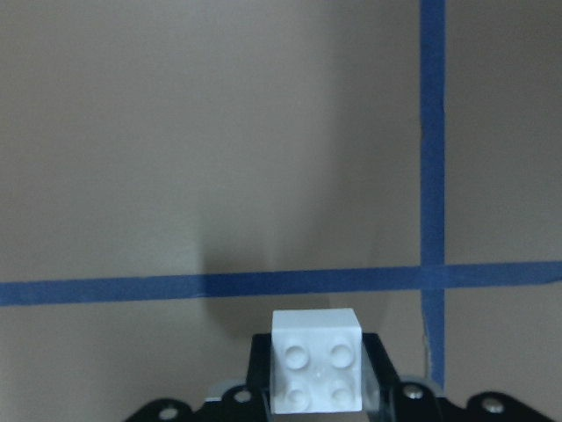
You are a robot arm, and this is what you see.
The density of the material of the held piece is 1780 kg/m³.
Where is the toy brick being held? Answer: between the gripper's fingers
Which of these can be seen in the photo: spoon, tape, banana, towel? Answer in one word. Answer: Tape
Looking from the camera, how much further away is the surface at [248, 247] than the white studded block @ [315, 360]? Answer: 2.6 centimeters
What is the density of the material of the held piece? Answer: The density of its material is 1780 kg/m³.
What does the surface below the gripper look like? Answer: It is a plain, greyish flat surface marked with crossing blue lines.
depth from camera for the surface at [342, 35] Answer: 16.1 centimeters
How far into the scene is the surface at [335, 64], counting from the camera? Answer: 16.2 centimeters
